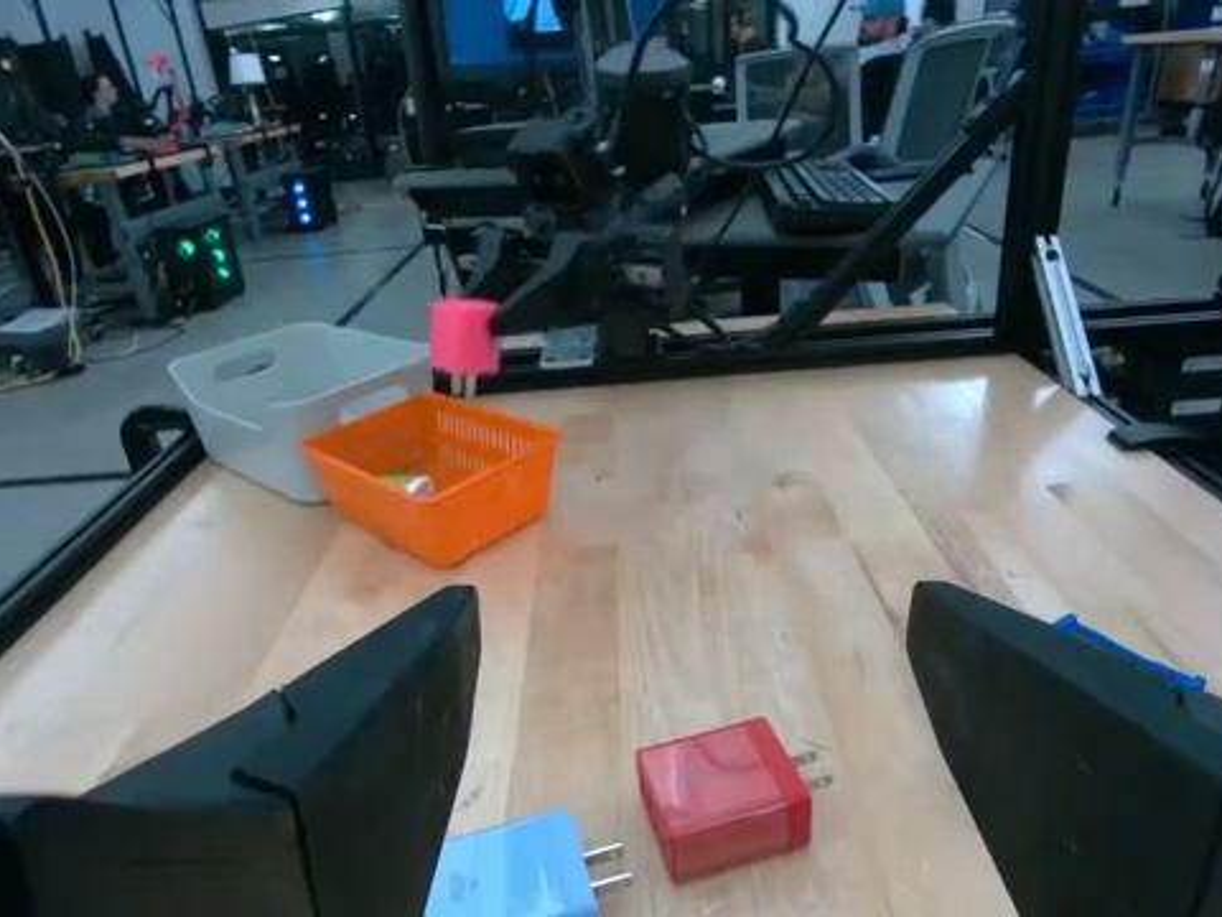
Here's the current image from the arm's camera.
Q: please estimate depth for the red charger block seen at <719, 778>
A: It's roughly 12.0in from the lens.
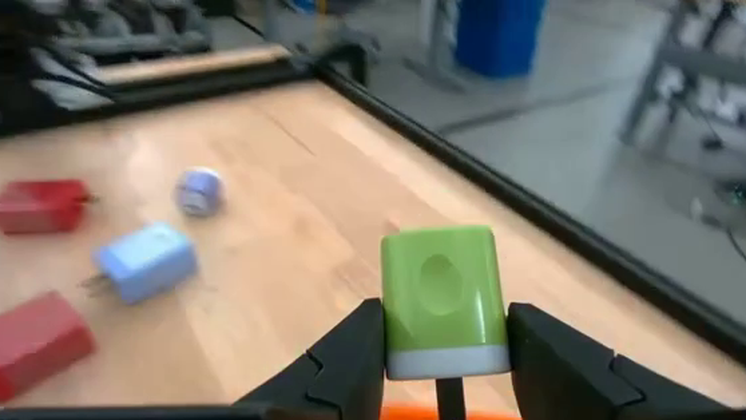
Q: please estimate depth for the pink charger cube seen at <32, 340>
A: It's roughly 9.9in from the lens.
